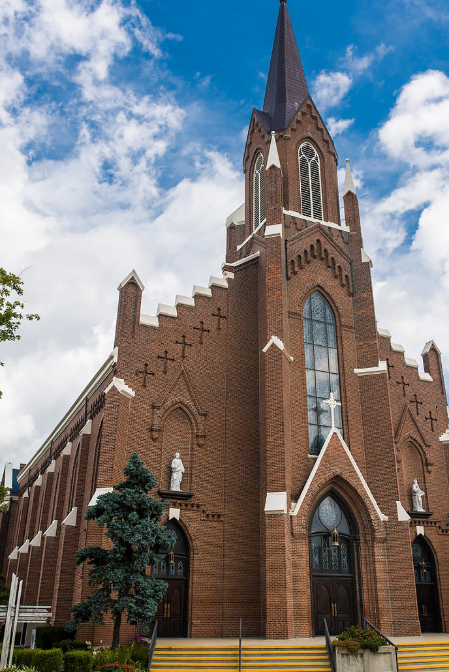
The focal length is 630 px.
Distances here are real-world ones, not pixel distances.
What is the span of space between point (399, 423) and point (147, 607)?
14552 millimetres

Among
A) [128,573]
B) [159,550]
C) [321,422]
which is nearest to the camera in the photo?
[128,573]

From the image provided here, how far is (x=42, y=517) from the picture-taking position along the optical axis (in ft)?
106

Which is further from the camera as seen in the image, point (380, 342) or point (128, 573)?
point (380, 342)

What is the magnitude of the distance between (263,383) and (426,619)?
37.5ft

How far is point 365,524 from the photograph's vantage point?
871 inches

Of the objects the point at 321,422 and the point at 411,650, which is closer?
the point at 411,650

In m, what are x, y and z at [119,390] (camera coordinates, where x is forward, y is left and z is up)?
(21.56, 3.57, -1.84)

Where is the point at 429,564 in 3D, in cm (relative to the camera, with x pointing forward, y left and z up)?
(2539, -831, -922)

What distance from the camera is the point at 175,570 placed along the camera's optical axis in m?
21.5

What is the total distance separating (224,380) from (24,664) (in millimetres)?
12389

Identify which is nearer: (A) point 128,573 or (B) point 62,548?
(A) point 128,573

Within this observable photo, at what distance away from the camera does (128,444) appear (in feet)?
71.3

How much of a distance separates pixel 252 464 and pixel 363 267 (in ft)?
32.6

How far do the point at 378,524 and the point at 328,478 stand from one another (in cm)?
240

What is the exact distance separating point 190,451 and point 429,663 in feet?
33.1

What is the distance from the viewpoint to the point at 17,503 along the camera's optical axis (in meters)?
46.1

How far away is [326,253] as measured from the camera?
88.3 ft

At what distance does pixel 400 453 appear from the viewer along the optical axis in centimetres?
2644

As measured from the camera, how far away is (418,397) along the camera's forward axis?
92.0 ft

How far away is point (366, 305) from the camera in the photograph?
1042 inches

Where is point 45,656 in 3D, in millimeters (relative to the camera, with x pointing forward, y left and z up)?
(14319, 3969, -7118)

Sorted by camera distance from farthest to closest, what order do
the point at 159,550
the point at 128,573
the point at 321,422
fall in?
the point at 321,422, the point at 159,550, the point at 128,573
